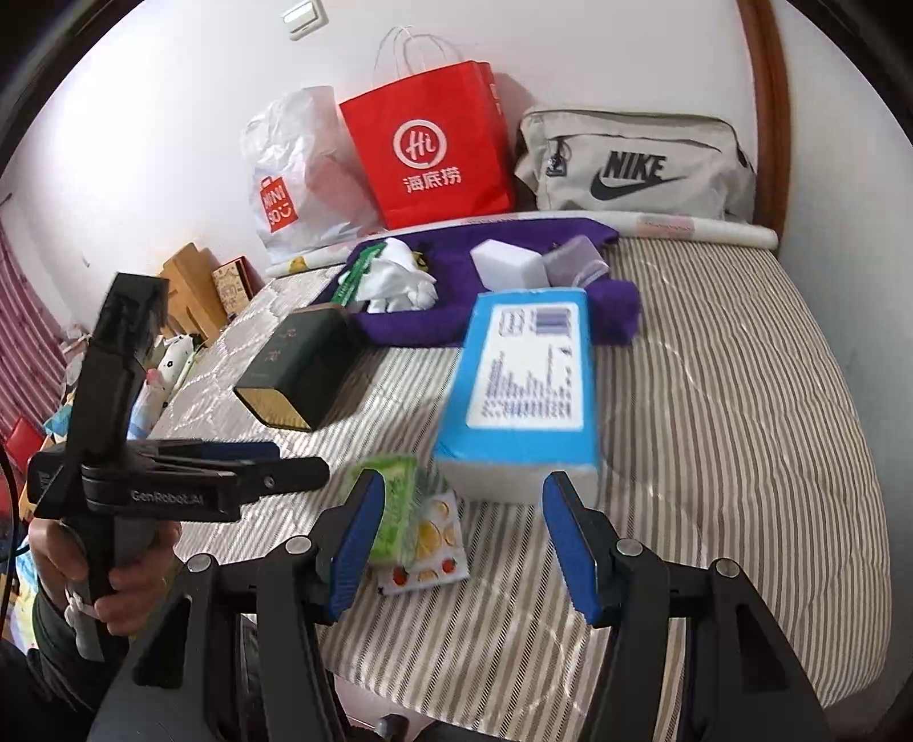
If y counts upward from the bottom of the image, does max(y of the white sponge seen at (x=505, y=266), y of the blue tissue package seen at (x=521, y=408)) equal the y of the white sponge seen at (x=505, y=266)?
yes
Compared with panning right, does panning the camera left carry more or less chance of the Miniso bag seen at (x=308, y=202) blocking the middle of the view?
more
